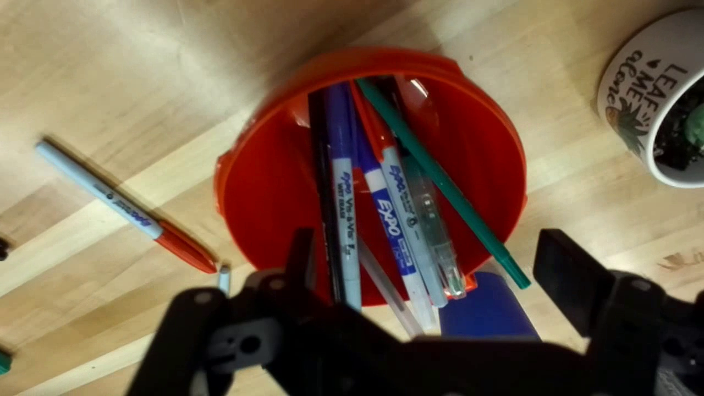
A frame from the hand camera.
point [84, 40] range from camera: 21.1 centimetres.
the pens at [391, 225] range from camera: 21.5 centimetres.
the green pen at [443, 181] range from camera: 19.8 centimetres.
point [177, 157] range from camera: 25.6 centimetres.
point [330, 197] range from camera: 21.0 centimetres.
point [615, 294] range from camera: 10.9 centimetres.
